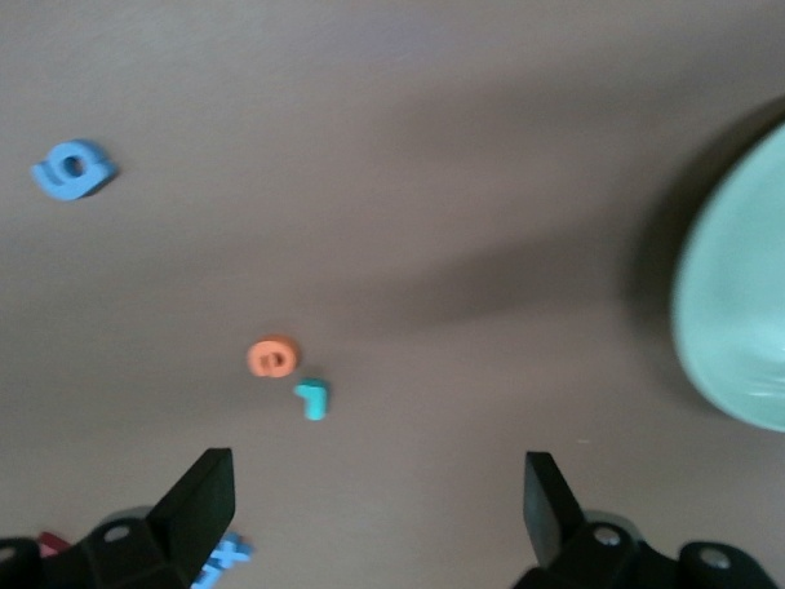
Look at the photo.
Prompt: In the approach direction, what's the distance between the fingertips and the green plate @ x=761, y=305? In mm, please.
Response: about 110 mm

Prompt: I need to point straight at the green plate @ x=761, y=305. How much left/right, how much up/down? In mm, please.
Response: right: 201 mm and up: 34 mm

